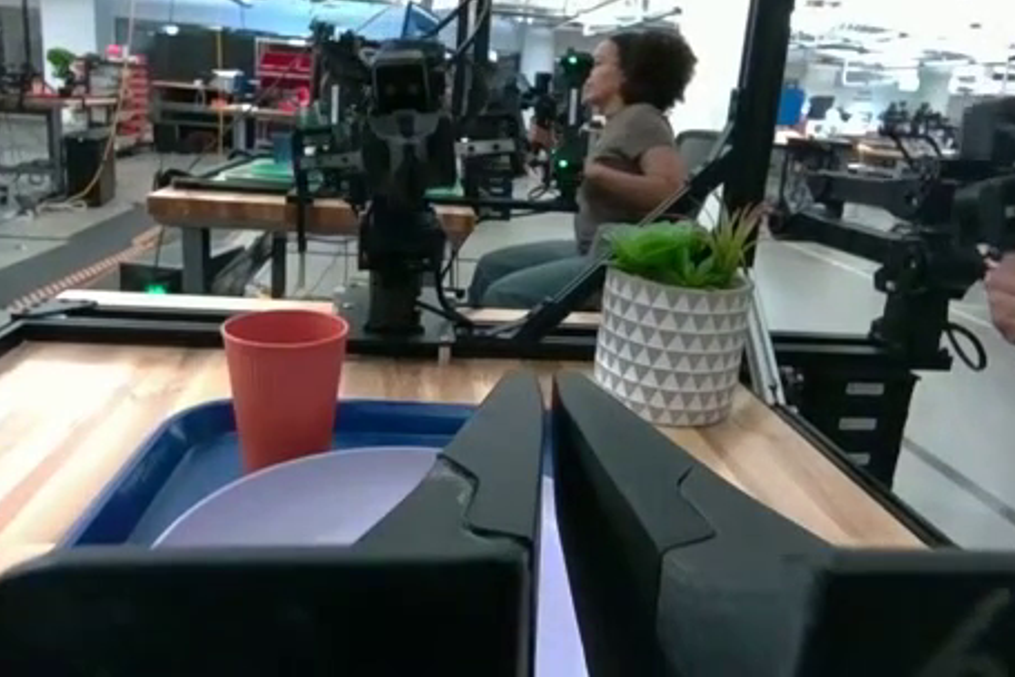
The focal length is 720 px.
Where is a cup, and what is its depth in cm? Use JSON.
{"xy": [286, 388], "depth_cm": 45.1}
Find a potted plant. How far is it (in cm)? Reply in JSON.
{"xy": [677, 299], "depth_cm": 59.1}
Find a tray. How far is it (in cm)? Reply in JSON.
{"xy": [183, 464], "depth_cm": 50.0}
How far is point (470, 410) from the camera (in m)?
0.586
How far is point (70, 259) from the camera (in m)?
3.995
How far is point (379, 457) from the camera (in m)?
0.458
